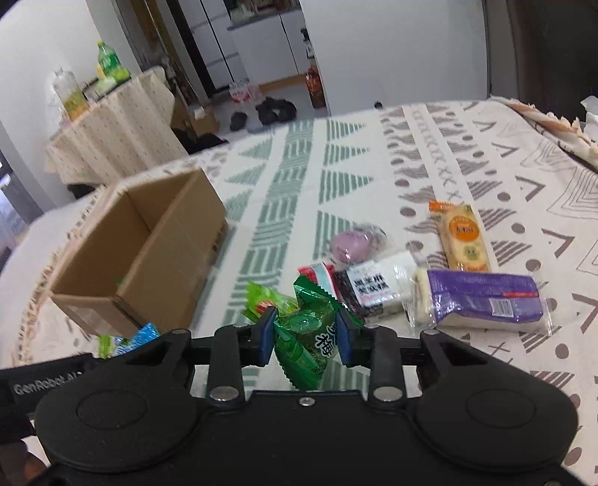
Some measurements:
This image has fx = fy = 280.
Find any box. Give the pixel, then the depth in millimetres. Answer: (x=150, y=258), 216mm
Kindly provide the distance between the surface at (x=311, y=346) and the surface at (x=367, y=283). (Unit: millimetres) Answer: About 116mm
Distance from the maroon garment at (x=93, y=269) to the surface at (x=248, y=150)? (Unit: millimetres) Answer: This photo doesn't show any maroon garment.
Locate an orange cracker pack and estimate the distance from the camera (millimetres). Answer: (x=462, y=236), 227mm
